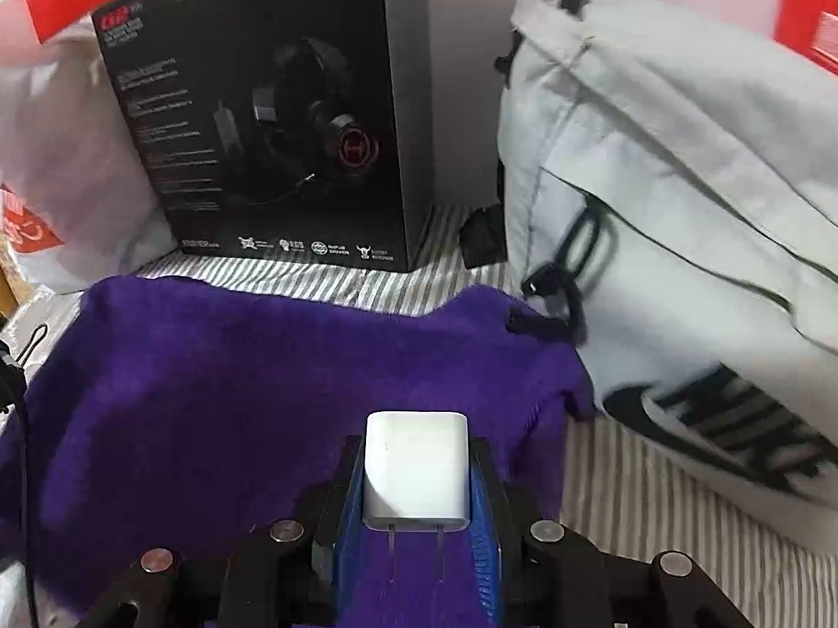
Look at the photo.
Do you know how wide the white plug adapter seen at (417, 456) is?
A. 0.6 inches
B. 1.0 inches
B
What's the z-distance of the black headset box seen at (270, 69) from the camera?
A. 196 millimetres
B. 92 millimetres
A
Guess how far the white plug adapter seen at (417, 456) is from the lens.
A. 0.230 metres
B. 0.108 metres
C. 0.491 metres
B
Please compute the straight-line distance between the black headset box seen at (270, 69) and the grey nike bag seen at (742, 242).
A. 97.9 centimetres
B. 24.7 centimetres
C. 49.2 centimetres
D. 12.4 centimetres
B
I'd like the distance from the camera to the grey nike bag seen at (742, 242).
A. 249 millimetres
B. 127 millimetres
B
